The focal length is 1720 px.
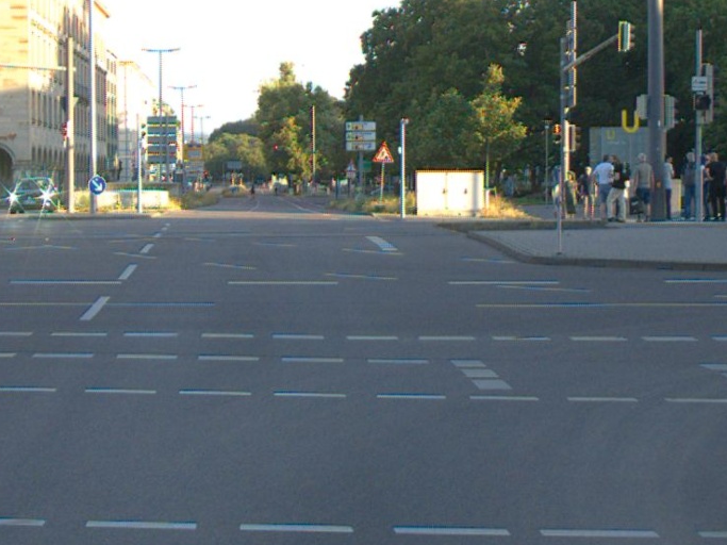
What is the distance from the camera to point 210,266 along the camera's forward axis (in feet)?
85.4

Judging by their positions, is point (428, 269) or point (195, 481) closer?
point (195, 481)

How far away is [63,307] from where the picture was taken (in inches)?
745

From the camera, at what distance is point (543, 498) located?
8685mm

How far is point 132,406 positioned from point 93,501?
323cm

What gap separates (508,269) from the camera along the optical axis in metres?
25.0

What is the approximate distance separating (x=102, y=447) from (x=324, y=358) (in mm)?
4947

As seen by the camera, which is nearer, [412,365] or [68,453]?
[68,453]

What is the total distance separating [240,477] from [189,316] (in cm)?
900

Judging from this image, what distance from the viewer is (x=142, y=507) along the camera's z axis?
8.24 metres

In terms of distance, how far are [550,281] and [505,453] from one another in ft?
42.9

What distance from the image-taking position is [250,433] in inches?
411

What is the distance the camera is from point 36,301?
64.3 ft

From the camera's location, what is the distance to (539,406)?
11.9 meters

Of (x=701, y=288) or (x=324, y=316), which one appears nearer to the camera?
(x=324, y=316)

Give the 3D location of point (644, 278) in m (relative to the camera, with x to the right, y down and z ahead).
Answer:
(3.77, 0.06, 23.39)

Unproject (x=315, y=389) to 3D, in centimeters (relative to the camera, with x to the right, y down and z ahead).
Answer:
(-35, 81, 1260)

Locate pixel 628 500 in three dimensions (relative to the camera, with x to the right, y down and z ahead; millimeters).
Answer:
(1301, 1070, 8619)

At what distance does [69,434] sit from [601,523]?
3.54 meters

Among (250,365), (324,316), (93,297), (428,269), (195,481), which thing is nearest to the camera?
(195,481)

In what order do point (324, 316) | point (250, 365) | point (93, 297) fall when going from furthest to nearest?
point (93, 297), point (324, 316), point (250, 365)

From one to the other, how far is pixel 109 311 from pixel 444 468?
9568mm

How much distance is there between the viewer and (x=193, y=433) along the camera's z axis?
10.4m
